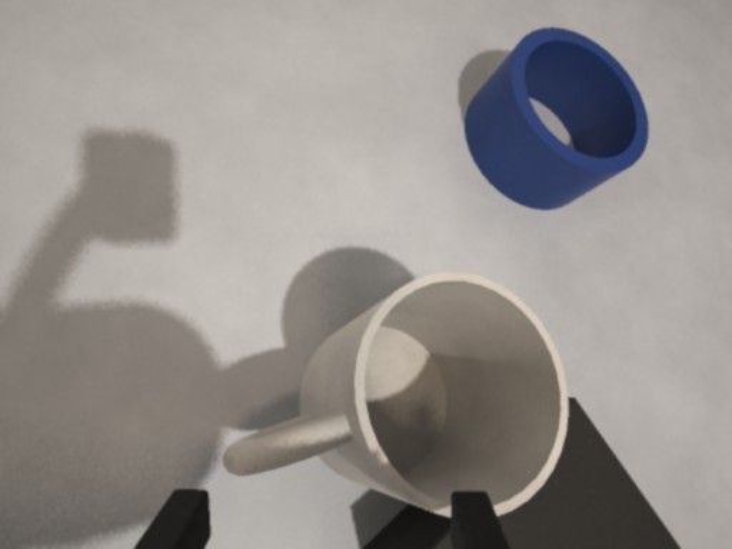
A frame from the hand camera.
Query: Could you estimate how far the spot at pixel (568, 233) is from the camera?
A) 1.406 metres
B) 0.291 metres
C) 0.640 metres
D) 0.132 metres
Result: B
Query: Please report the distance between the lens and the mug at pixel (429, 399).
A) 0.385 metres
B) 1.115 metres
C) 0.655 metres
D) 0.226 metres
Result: D
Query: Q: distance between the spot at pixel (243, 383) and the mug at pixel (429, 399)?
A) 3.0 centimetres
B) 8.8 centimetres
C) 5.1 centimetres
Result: B
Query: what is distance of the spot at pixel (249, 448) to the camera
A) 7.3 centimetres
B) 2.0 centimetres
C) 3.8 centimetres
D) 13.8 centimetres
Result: D
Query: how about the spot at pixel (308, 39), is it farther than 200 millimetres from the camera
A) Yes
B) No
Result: A
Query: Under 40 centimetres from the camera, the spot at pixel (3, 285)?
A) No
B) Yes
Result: B
